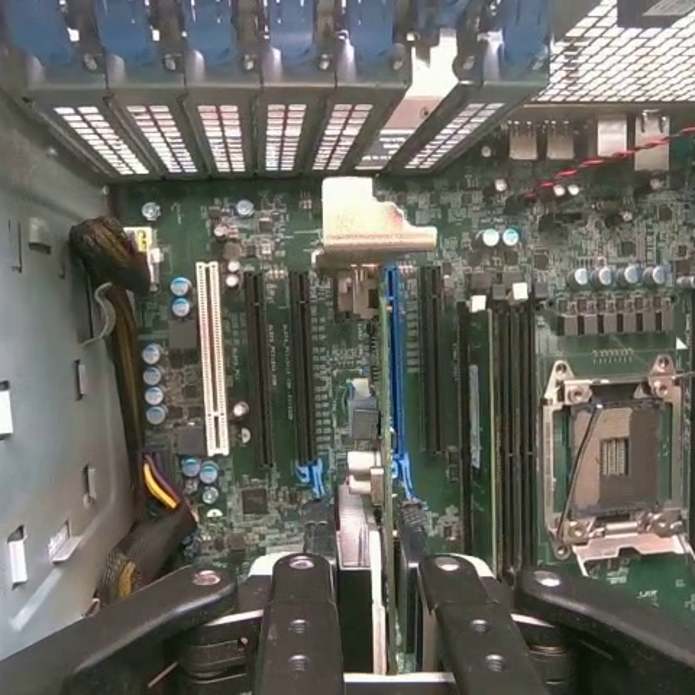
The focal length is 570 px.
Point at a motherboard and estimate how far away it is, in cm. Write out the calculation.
Pixel: (506, 362)
Endpoints: (145, 383), (691, 386)
Span in the image = sqrt((691 - 145)**2 + (386 - 383)**2) = 546 px
Physical span ~ 27.2 cm
Depth = focal length * physical span / span in the image = 570 * 27.2 / 546 = 28.4 cm
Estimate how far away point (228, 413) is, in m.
0.261
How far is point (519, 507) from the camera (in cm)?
28.3
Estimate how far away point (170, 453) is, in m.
0.255
